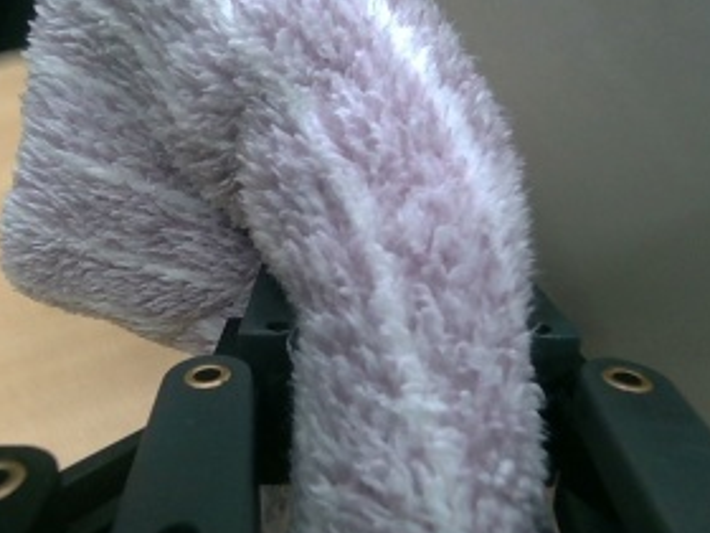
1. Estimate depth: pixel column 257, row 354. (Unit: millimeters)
Looks like 78 mm.
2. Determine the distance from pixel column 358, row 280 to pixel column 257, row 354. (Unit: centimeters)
1.9 cm or so.
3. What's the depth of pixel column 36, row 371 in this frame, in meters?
It's 0.209 m away.
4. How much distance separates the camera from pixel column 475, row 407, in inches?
That's 2.7 in.
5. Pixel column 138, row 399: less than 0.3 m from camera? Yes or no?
yes
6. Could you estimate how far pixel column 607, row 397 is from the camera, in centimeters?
Looks like 7.0 cm.
